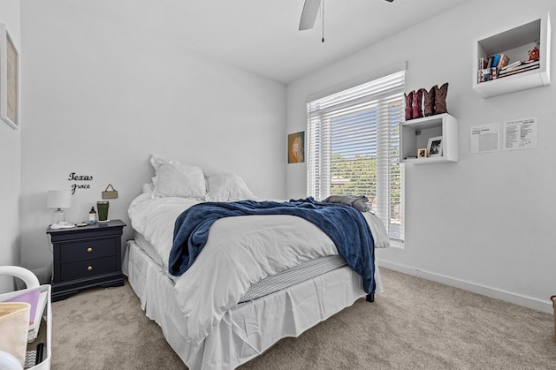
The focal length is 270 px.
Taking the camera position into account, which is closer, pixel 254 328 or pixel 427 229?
pixel 254 328

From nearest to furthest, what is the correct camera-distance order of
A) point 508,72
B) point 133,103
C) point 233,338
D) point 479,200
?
point 233,338 < point 508,72 < point 479,200 < point 133,103

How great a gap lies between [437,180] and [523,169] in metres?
0.65

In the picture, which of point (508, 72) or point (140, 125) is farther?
point (140, 125)

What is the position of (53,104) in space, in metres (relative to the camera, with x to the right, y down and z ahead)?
(-2.12, -0.76, 2.53)

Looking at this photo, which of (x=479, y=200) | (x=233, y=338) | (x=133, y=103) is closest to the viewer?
(x=233, y=338)

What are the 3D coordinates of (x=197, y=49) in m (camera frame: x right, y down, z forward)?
(-1.01, -1.71, 3.37)

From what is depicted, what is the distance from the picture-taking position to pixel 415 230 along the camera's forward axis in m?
2.88

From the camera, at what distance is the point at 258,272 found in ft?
4.44

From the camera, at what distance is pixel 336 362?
1452mm

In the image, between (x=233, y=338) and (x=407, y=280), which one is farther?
(x=407, y=280)

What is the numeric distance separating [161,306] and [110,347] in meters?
0.34

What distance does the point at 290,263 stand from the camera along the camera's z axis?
1.50 m

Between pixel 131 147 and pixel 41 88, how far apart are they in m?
0.88

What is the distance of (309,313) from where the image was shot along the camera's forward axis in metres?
1.66

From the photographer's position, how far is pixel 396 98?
3063 mm

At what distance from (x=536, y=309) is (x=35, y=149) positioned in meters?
4.44

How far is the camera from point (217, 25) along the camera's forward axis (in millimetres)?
2886

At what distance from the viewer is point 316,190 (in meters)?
4.07

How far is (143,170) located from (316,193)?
2344 millimetres

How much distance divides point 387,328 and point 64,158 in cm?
314

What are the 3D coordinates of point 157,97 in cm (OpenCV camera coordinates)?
(-141, -103, 316)

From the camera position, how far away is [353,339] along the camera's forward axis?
1.66m
